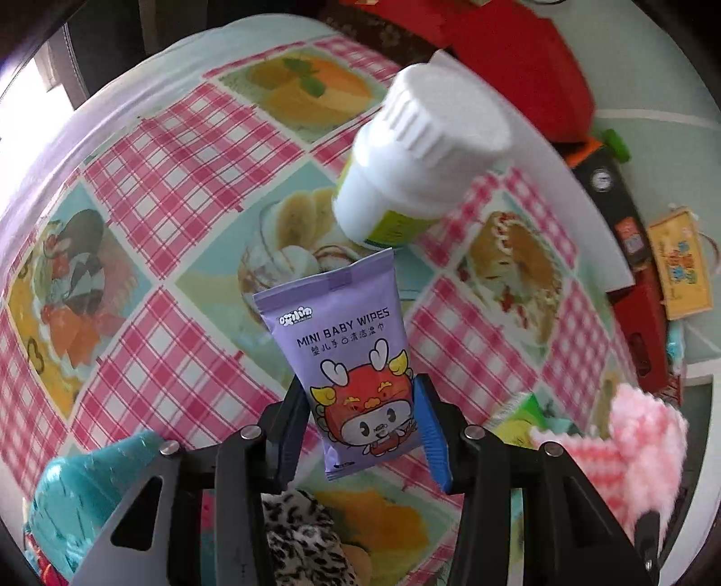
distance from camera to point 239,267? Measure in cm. 11.2
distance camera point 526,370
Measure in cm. 14.8
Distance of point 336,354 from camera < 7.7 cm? No.
